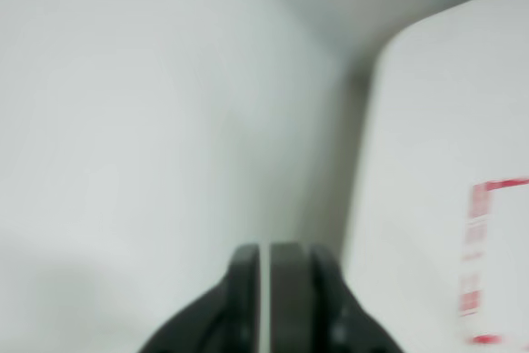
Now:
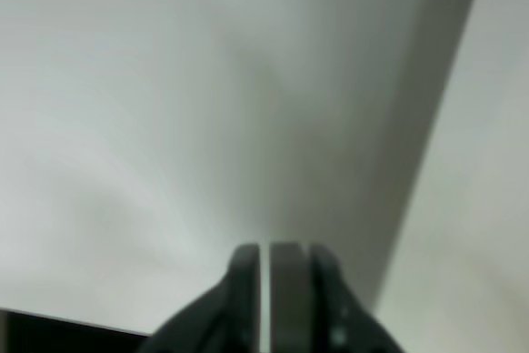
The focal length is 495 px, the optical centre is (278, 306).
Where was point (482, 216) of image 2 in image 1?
out of view
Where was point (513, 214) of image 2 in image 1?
out of view
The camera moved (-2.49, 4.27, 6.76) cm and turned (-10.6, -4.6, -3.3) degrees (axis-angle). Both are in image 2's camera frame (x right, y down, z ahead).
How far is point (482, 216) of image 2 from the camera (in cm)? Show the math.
Match in image 1: out of view, so can't triangulate
Estimated depth ~ 39.9 cm
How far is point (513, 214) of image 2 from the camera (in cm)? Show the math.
Match in image 1: out of view, so can't triangulate
Estimated depth ~ 38.1 cm
